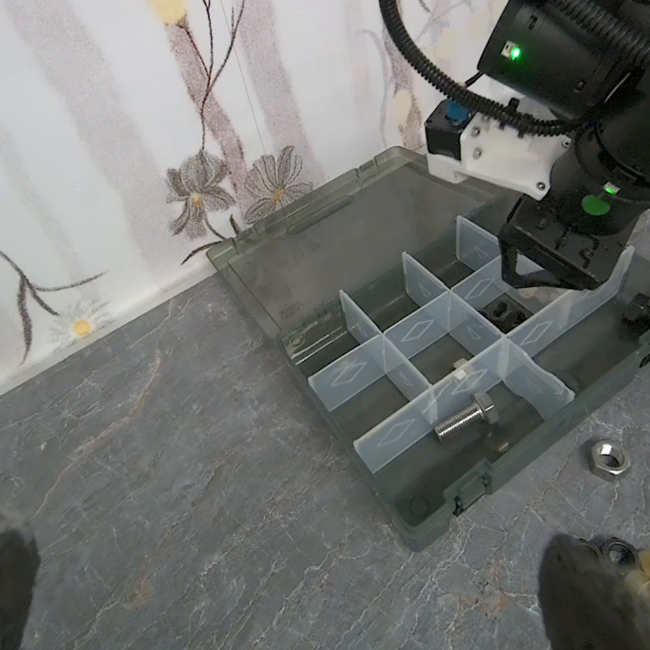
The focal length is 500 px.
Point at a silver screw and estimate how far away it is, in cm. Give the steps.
Pixel: (482, 409)
Edges: (434, 427), (493, 404)
Apparent span = √((493 - 434)² + (427 - 404)²) = 63 px
Physical span ≈ 5.0 cm
Distance from the camera = focal length · physical span / apparent span = 500 · 5.0 / 63 = 39.7 cm
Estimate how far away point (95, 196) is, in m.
0.55
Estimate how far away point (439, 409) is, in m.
0.40
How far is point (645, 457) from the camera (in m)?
0.37
